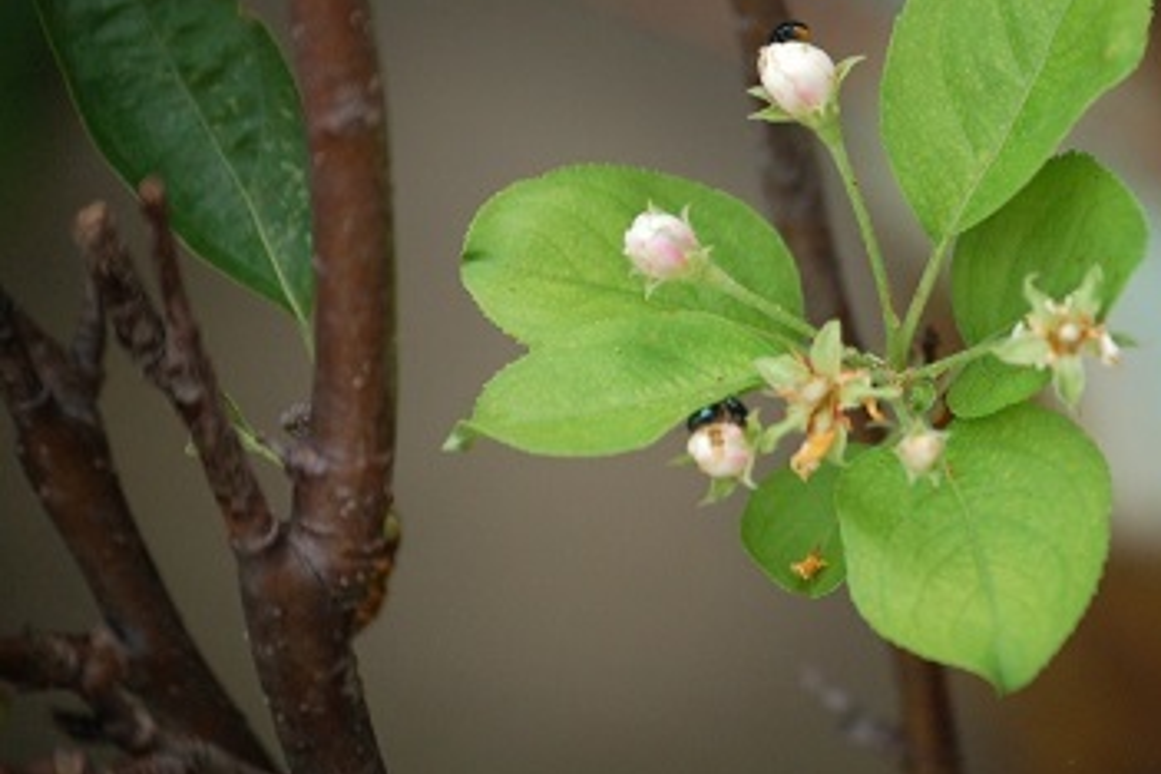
I'd like the real length of the brown branch at pixel (176, 358), please. [metres] A rough figure will do. Leave out the unit.
0.05
Measure the green stem at pixel (861, 219) for me, longest side. [metres] A rough figure will do. Leave out the unit.
0.03
camera to the apple blossom at pixel (1060, 335) distance pls
[metres] A rough figure will do. Leave out the unit.
0.42
Compared to 0.03 metres, is the apple blossom at pixel (1060, 335) wider? Yes or no?
no
